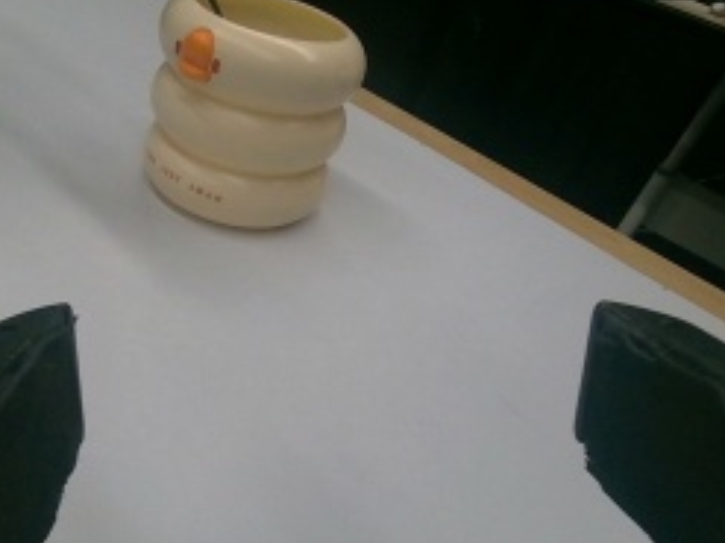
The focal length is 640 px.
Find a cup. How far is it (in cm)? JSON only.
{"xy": [256, 80], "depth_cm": 28.2}
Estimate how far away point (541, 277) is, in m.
0.381
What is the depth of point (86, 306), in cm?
26.4
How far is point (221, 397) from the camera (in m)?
0.243
